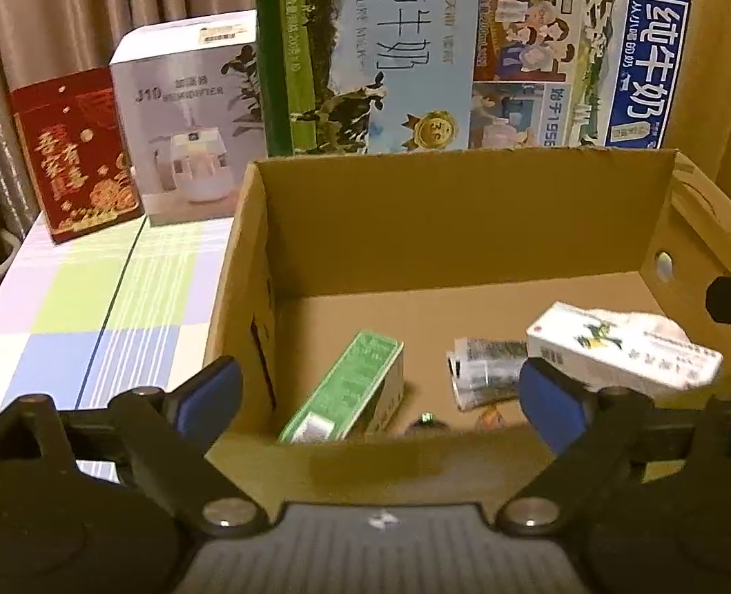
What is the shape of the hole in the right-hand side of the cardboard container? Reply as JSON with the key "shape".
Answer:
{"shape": "oval"}
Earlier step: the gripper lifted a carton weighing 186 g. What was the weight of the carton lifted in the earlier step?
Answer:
186 g
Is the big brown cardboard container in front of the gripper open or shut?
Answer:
Open at the top
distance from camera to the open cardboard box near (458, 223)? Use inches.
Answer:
15.0 inches
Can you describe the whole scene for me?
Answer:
A black gripper with blue pads faces a brown cardboard box holding a green carton, a white carton and a few other small items. The surface to the left has a pastel checked covering, with a red packet and a box picturing a white appliance standing on it. Colourful milk packaging with Chinese writing lines the back, and a curtain hangs at the upper left.
